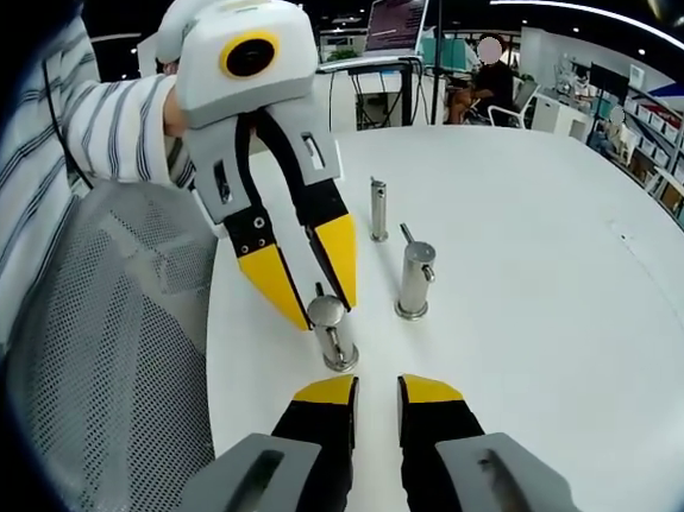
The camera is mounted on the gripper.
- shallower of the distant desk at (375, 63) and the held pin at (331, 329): the held pin
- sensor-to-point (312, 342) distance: 18.7 cm
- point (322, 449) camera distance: 5.9 cm
